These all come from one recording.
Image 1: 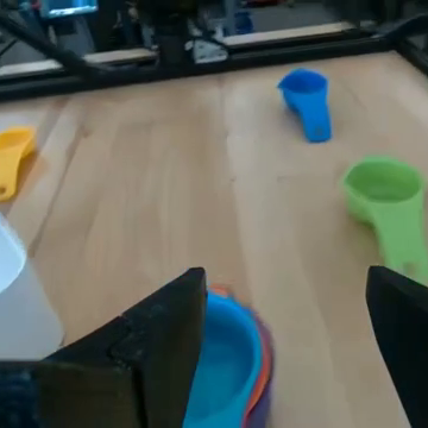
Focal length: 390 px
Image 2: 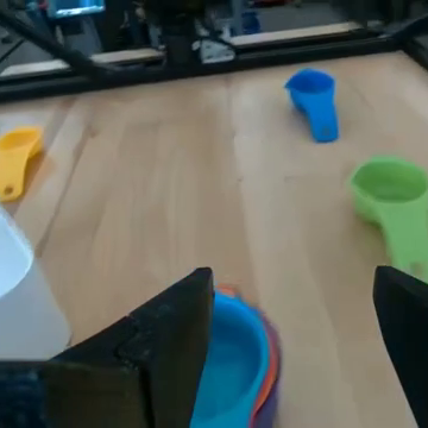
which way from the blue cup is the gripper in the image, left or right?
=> Left.
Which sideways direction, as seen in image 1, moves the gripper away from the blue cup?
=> Left.
